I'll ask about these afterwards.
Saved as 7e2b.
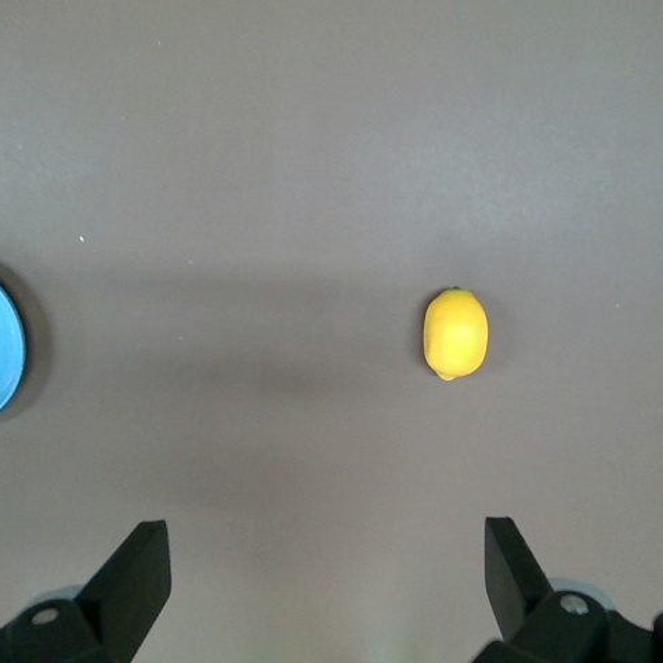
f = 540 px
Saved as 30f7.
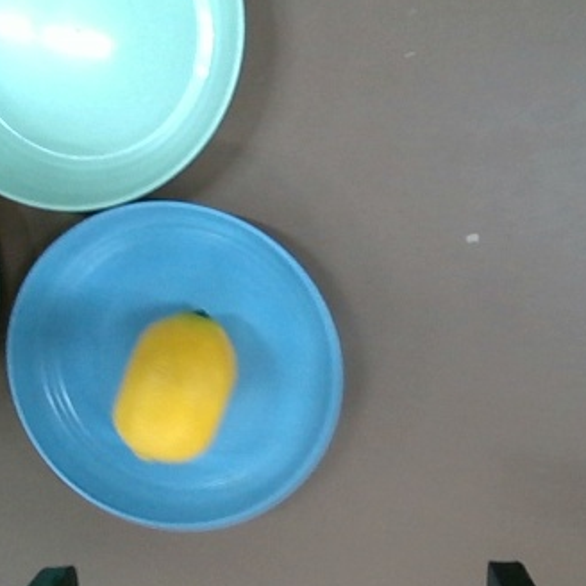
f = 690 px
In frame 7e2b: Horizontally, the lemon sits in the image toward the right.
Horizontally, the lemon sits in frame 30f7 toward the left.
